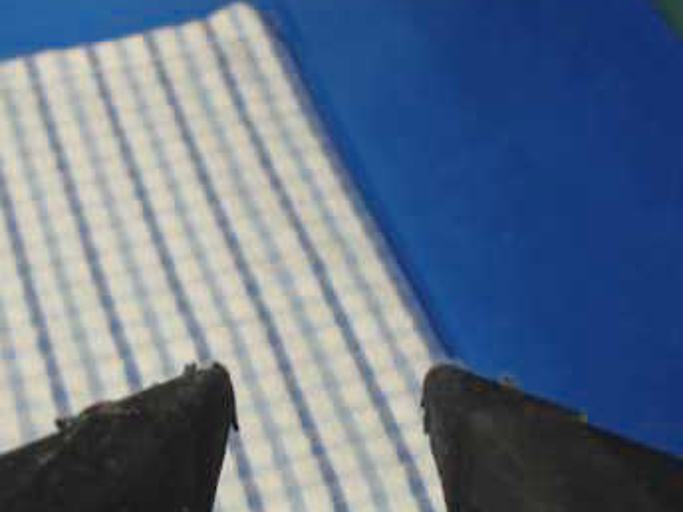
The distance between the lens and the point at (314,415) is 18 inches.
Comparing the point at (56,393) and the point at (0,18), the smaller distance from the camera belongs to the point at (56,393).
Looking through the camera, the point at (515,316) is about 19 inches away.
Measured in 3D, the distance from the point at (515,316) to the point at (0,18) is 11 inches.
